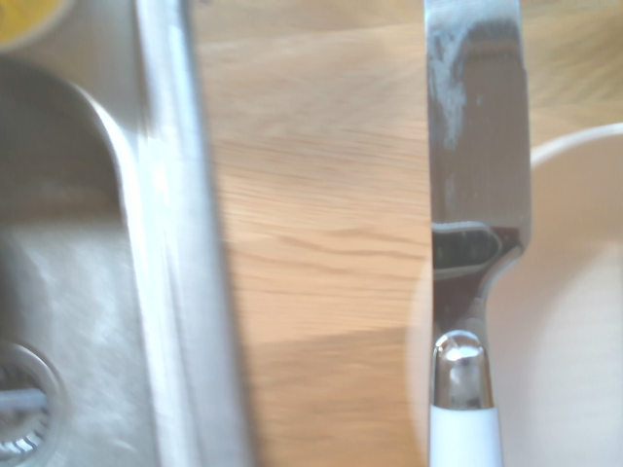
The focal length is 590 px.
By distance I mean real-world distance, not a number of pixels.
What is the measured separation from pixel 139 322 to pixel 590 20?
293mm

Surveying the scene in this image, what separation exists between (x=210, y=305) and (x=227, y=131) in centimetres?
9.5

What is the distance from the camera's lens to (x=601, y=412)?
296 mm

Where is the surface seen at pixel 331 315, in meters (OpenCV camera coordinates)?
(0.010, 0.047, 0.312)

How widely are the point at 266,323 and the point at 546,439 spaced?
0.494 ft

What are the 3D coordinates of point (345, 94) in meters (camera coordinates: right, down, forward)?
(0.018, -0.074, 0.328)

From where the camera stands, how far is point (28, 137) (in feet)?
1.04

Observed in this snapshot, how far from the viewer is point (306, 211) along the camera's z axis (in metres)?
0.32

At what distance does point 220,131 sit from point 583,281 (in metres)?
0.21

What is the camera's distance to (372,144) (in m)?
0.32

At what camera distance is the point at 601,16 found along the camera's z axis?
32.7 centimetres

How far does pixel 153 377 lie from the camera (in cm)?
30.3

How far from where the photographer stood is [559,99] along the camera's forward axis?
0.32m

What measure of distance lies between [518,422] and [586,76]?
7.36 inches

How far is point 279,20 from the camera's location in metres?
0.33

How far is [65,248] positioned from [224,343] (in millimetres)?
98

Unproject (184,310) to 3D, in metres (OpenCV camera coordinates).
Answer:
(-0.066, 0.043, 0.305)

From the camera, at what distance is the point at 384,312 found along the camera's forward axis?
0.31m
